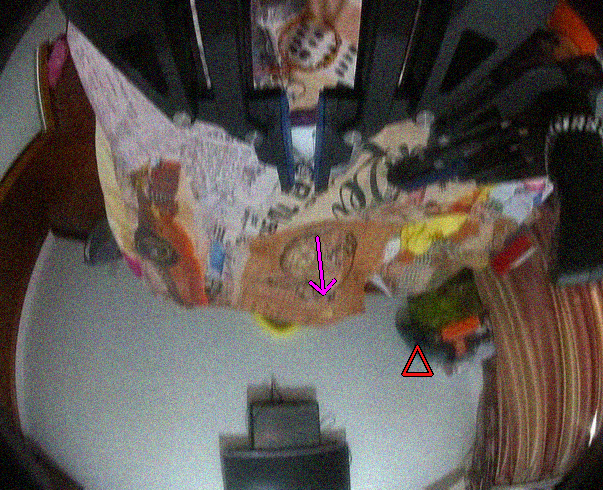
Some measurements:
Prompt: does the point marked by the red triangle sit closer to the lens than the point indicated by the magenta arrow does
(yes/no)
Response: no

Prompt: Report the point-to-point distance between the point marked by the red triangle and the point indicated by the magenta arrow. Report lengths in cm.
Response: 138.7cm

